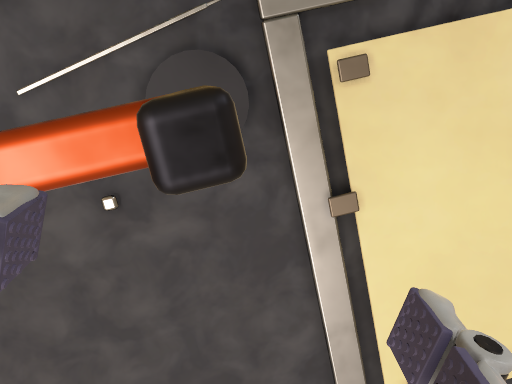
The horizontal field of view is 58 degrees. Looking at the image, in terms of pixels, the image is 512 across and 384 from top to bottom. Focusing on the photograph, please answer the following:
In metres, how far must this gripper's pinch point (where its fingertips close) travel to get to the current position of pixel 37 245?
0.058

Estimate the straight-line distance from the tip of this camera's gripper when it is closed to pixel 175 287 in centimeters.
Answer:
32.4

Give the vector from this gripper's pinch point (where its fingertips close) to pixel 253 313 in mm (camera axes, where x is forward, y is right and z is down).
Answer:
(325, 6, 98)

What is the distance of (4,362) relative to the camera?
453 millimetres

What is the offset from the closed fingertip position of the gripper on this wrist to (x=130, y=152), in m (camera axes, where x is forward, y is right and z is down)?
(0.041, -0.042, -0.041)

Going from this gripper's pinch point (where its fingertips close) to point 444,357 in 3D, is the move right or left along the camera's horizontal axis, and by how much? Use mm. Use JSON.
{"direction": "right", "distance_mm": 62}

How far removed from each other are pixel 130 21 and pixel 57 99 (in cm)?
9.3

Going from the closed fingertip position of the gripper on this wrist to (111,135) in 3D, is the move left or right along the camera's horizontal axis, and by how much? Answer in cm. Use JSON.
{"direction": "left", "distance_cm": 4.9}

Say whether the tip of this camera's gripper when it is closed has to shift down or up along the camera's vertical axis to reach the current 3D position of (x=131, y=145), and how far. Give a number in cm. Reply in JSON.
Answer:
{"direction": "up", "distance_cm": 4.4}

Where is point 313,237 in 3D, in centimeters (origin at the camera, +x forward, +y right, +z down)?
(45.0, 5.6, 4.4)

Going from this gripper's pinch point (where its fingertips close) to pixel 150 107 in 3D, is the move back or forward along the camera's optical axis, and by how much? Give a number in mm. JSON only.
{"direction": "back", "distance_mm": 22}

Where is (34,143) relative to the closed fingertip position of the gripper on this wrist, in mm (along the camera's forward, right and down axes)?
(36, -78, -44)

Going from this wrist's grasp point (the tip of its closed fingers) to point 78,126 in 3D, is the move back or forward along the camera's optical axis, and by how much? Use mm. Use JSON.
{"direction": "forward", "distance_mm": 37}

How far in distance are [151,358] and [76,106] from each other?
0.842 feet

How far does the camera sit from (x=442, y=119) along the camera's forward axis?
430 millimetres

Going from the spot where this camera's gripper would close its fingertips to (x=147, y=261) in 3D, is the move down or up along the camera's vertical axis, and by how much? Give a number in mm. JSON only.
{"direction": "down", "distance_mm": 42}

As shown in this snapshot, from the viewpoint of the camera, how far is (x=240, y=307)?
46.9 centimetres

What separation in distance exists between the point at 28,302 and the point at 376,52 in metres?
0.396

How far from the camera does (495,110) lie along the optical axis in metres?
0.434

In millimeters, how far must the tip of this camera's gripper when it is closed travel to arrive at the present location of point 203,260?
311
